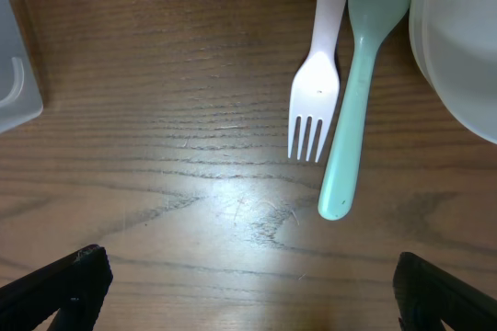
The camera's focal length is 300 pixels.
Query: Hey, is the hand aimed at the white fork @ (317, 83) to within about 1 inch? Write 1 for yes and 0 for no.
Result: 0
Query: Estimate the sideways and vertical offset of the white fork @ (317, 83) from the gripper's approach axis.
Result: right by 36 mm and up by 44 mm
